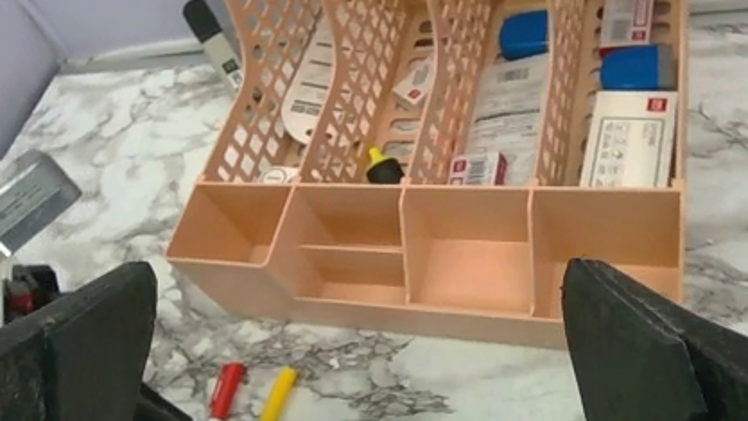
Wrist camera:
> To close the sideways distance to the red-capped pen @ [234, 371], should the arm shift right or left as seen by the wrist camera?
left
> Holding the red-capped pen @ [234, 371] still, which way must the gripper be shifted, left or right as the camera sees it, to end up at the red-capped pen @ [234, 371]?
left
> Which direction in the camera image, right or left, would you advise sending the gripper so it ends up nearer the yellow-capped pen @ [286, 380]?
left
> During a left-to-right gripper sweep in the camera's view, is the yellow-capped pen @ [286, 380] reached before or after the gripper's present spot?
before
